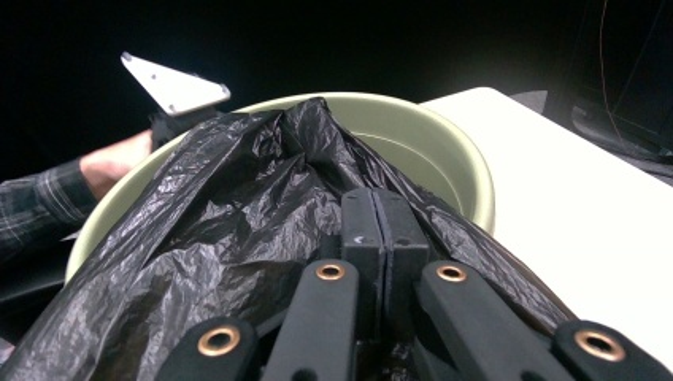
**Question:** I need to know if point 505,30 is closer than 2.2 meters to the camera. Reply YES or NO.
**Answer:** YES

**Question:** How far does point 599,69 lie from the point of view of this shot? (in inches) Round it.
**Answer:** Maybe 52 inches.

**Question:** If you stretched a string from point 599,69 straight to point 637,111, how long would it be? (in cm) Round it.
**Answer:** I'd say 22 centimeters.

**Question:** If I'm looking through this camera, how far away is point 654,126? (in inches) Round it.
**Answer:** I'd say 51 inches.

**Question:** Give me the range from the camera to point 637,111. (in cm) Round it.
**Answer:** Approximately 131 centimeters.

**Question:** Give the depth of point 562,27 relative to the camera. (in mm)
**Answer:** About 1318 millimeters.

